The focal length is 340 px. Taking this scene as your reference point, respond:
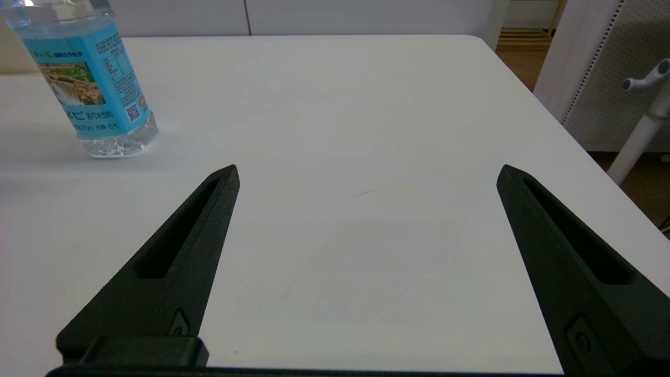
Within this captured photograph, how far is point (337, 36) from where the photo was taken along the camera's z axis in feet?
1.884

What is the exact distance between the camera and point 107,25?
27.6 centimetres

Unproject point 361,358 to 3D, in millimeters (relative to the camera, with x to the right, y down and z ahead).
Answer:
(17, 108, 217)

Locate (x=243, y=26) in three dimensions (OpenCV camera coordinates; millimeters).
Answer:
(-161, -284, 584)

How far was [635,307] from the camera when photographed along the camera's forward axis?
7.5 cm

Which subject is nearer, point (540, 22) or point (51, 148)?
point (51, 148)

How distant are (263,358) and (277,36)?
0.527 meters

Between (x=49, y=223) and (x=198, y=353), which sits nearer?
(x=198, y=353)

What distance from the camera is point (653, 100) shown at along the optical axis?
3.678ft

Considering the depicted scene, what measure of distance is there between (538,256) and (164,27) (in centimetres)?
67.8

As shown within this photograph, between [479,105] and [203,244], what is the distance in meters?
0.398

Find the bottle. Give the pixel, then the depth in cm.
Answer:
(93, 89), 29.4 cm

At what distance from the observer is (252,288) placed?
0.252 m

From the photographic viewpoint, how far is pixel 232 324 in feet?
0.770

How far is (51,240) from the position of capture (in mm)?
286

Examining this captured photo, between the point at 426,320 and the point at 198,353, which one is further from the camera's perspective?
the point at 426,320

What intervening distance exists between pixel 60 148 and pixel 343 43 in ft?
1.352

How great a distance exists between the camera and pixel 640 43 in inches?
40.19
